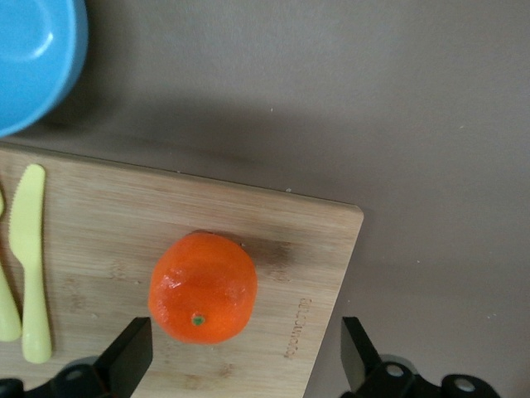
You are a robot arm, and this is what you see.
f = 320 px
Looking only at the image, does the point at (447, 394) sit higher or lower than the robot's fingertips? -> lower
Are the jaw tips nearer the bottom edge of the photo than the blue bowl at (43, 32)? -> yes
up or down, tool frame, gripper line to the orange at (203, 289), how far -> up by 0.8cm
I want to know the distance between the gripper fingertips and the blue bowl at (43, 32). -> 20.3cm
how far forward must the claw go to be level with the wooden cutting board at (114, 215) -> 7.3cm
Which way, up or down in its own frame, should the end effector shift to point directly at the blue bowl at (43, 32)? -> up
